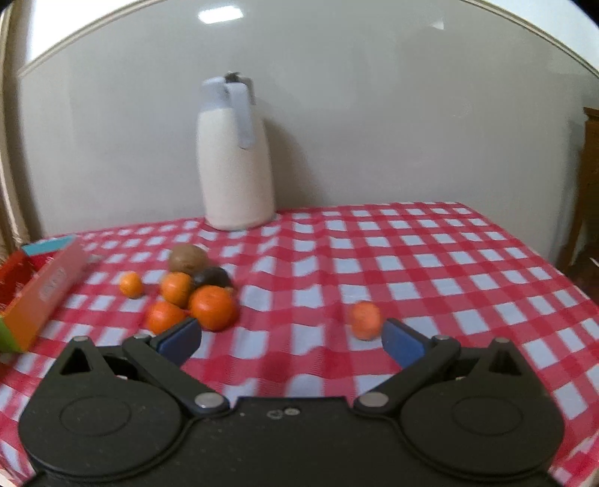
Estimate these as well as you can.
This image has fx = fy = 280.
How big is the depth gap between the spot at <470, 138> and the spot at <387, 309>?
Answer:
244 millimeters
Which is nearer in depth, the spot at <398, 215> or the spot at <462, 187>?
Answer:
The spot at <398, 215>
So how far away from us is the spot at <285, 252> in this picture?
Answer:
370 millimeters
